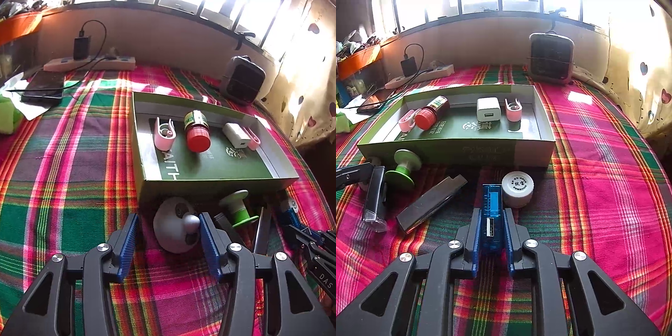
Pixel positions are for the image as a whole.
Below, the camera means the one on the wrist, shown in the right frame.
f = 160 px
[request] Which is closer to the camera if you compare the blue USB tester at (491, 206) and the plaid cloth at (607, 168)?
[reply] The blue USB tester
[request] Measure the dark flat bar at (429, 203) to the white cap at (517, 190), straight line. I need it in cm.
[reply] 7.6 cm
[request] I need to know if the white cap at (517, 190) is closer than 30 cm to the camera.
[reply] Yep
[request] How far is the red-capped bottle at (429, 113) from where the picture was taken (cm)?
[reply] 19.3 cm
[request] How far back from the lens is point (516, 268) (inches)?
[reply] 2.6 in
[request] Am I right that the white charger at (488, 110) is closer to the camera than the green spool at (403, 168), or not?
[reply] Nope
